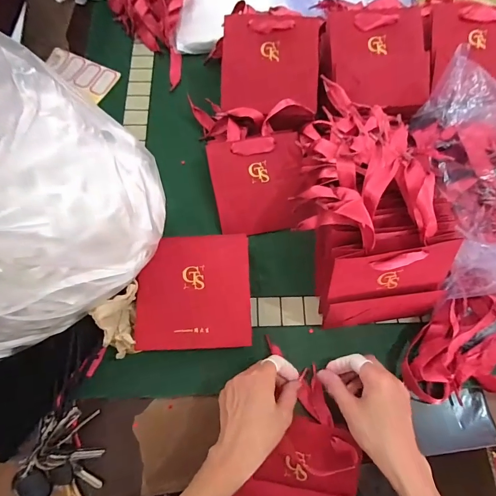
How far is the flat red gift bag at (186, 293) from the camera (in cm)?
44.2
